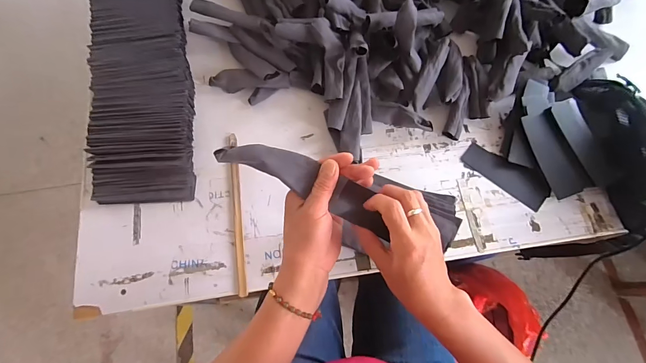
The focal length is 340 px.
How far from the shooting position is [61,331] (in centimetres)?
117.9

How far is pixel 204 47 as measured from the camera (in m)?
0.685

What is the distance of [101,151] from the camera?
549 mm

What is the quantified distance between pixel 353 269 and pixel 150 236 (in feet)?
1.063

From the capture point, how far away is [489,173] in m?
0.600

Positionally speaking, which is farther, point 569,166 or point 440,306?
point 569,166

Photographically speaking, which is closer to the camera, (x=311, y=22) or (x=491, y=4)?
(x=311, y=22)

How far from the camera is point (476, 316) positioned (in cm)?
35.1

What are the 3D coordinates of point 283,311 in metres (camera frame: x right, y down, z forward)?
(-0.040, 0.131, 0.348)

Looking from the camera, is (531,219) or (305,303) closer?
(305,303)

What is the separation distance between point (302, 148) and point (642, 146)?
1.763ft

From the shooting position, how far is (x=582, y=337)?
1.248m

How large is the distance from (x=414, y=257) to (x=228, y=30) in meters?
0.553

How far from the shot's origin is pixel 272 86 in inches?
24.34

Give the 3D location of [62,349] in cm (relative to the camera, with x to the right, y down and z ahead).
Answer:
(-88.5, 57.2, 117.1)

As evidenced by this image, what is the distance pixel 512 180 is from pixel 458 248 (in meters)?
0.159

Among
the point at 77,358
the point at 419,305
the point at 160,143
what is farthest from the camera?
the point at 77,358

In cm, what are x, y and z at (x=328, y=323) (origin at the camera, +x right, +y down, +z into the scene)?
(0.9, 24.5, 59.3)

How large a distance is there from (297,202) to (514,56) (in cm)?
49.5

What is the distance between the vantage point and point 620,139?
1.858 feet

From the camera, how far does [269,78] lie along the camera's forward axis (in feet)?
1.992

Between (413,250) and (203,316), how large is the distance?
110.2 cm

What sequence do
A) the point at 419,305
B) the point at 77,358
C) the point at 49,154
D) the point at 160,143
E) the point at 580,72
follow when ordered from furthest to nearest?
the point at 49,154 > the point at 77,358 > the point at 580,72 > the point at 160,143 > the point at 419,305
